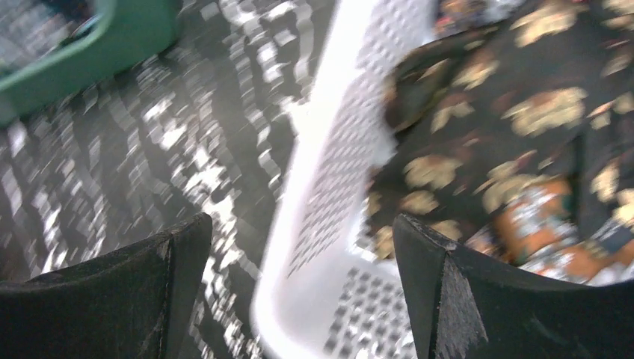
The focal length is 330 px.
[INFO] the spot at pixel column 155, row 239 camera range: 0.108 m
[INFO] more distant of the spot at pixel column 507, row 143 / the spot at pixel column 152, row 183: the spot at pixel column 152, row 183
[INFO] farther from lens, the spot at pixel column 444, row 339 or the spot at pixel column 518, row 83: the spot at pixel column 518, row 83
